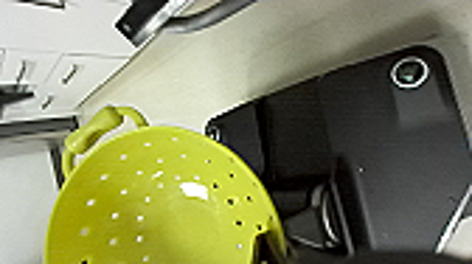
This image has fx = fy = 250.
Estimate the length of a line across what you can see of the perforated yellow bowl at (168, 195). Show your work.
Real span ≈ 12.8 cm
Opposite edges: (60, 195), (265, 195)
Apparent span = 265 − 60 = 205 px
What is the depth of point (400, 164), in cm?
47.4
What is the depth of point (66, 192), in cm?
16.0
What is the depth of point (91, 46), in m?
1.180
